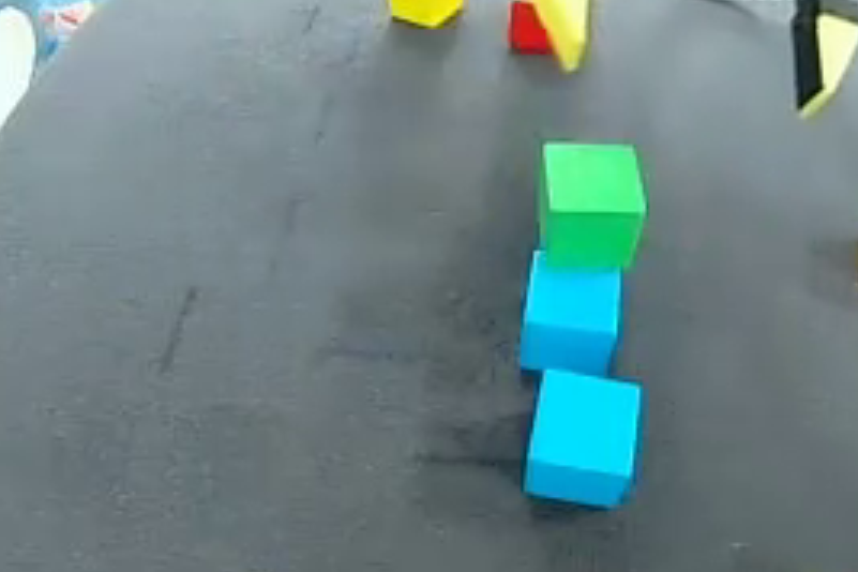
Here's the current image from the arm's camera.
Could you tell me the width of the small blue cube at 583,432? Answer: about 32 mm
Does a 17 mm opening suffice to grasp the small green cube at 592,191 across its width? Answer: no
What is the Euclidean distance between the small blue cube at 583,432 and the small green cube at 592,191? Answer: about 75 mm
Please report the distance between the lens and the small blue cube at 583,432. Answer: about 197 mm
